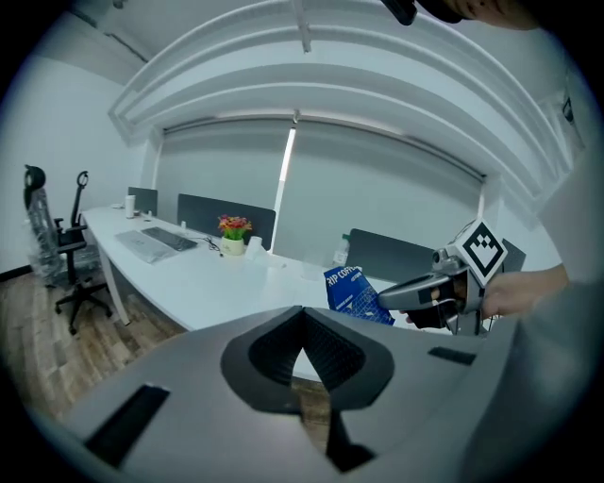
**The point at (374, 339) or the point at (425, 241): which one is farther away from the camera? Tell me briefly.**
The point at (425, 241) is farther.

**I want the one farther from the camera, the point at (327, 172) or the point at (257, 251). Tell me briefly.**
the point at (327, 172)

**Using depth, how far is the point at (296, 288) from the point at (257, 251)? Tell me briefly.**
Straight line: 29.1 cm.

